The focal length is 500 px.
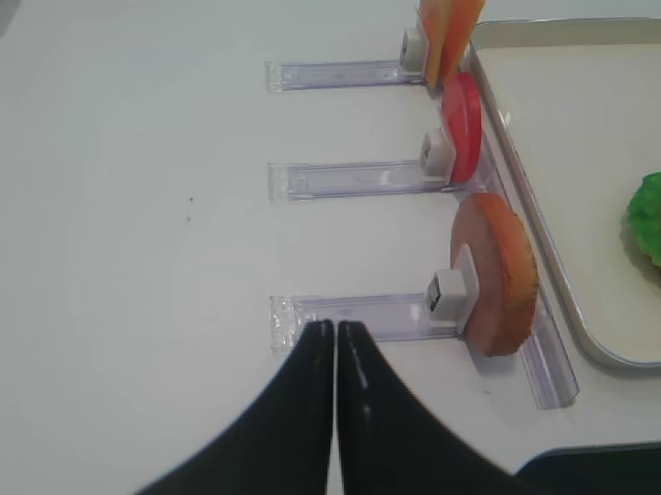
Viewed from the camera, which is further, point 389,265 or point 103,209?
point 103,209

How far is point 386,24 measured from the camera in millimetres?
549

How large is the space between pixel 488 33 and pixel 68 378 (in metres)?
0.48

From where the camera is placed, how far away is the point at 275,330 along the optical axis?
34.1 centimetres

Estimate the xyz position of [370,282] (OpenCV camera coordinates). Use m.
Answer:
(0.028, 0.041, 0.364)

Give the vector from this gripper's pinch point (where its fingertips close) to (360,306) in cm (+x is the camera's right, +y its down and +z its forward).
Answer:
(1.9, 2.9, 23.1)

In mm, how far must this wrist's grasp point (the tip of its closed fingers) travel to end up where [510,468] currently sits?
229

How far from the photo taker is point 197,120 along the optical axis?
0.46 metres

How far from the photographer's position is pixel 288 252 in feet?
1.24

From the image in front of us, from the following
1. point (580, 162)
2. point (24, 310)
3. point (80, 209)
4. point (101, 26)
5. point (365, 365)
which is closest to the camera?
point (365, 365)

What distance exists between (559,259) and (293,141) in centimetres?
23.5

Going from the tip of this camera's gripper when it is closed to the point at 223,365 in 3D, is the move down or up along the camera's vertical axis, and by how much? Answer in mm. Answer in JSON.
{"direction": "down", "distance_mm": 62}

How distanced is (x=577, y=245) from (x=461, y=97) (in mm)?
143

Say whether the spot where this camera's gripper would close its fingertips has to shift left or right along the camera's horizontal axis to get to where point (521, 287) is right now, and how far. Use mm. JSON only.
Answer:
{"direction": "right", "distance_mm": 96}

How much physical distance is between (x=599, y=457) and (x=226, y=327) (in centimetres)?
24.1

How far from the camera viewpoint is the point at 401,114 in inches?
18.45

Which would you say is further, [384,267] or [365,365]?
[384,267]

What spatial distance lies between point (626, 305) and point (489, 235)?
0.492 ft

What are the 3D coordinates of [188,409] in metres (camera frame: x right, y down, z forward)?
(-0.087, 0.113, 0.311)

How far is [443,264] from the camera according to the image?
0.37m

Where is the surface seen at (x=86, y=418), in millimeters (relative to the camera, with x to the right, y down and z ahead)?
(-148, 116, 307)

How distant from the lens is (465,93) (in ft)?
1.19

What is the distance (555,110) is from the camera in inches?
18.44

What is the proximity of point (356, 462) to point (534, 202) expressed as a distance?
1.168 feet

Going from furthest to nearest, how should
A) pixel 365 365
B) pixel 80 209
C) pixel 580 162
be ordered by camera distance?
pixel 580 162 → pixel 80 209 → pixel 365 365

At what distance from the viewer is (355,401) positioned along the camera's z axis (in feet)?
0.27

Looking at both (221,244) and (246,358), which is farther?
(221,244)
